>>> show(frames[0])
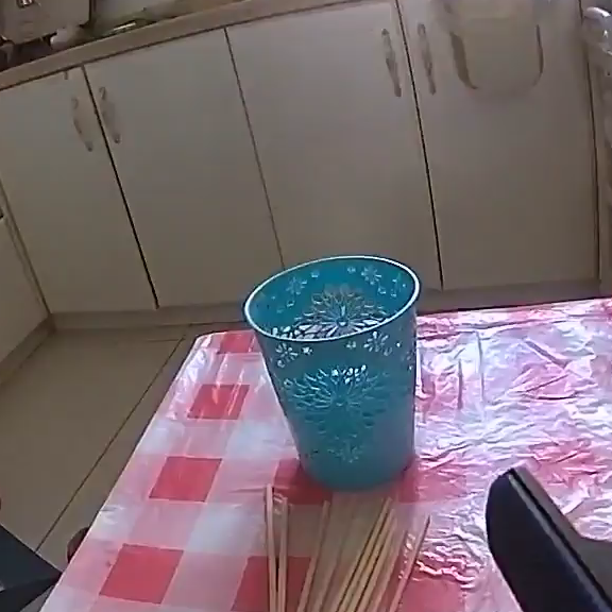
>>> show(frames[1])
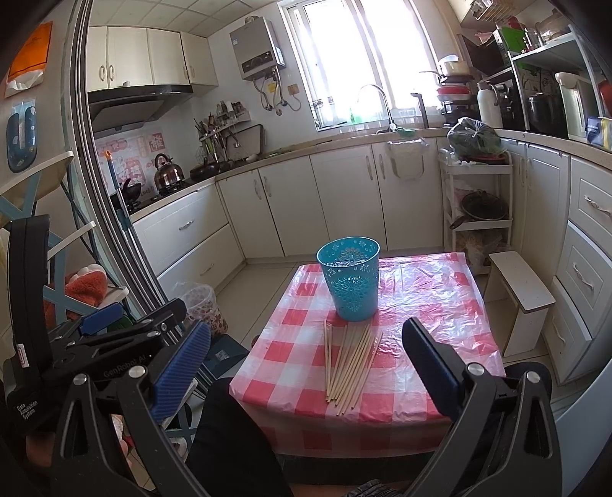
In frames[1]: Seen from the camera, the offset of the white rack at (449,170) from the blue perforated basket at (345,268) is 570mm to the right, 408mm up and 425mm forward.
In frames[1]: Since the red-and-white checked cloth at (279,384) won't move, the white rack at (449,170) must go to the left in the image to meet it.
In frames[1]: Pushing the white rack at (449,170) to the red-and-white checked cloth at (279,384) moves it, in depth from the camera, closer
